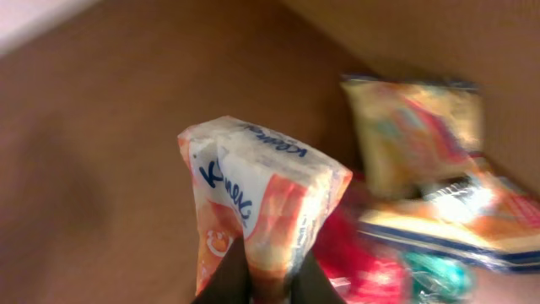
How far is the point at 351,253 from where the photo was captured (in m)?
0.21

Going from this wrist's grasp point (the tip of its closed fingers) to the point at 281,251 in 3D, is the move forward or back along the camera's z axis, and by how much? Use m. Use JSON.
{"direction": "back", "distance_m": 0.023}

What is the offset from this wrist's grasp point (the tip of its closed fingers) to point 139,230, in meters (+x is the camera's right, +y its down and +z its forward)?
(-0.110, 0.033, 0.140)

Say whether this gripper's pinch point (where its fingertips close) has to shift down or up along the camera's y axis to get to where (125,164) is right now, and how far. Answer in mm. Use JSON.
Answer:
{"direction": "up", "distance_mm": 23}

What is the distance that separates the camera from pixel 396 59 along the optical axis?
340mm

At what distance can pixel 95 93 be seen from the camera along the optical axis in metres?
0.27

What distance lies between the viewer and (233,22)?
34.0 cm

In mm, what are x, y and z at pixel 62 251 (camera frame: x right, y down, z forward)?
(-165, 81, 219)

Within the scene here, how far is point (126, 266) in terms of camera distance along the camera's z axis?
0.22m

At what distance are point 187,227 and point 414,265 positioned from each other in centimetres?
19.5

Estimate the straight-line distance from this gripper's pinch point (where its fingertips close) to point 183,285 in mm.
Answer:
167

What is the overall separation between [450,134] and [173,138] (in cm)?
27.0

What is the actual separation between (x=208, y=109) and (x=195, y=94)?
2.3 cm

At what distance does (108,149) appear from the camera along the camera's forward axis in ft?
0.84

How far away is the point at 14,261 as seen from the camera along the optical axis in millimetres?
211

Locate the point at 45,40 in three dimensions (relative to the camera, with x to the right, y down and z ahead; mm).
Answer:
(-232, -115, 283)

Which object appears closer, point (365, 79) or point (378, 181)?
point (378, 181)

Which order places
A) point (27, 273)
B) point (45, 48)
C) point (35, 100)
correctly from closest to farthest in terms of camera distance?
point (27, 273), point (35, 100), point (45, 48)

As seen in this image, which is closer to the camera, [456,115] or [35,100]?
[35,100]

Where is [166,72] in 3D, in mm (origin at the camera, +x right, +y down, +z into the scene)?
(-109, -85, 296)

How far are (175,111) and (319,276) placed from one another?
25.1 centimetres

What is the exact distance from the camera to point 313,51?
34.8 centimetres

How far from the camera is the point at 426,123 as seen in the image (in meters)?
0.27

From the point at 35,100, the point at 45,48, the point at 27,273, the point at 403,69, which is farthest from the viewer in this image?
the point at 403,69

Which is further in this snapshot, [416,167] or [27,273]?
[416,167]

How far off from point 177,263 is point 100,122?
0.503 feet

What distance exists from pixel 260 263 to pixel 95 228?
21.5 centimetres
